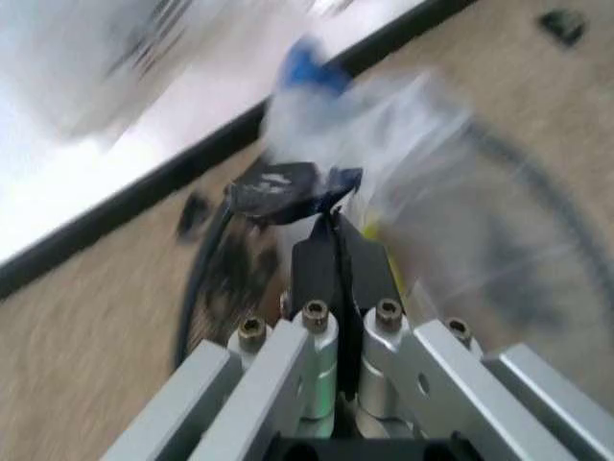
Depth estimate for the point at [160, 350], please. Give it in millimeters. 427
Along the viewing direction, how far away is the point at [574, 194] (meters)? 0.44
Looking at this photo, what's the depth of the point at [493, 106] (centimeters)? 50
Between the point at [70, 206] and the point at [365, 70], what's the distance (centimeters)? 46
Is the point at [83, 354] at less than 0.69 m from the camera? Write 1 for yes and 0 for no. 1
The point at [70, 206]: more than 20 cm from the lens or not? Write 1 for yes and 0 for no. 1
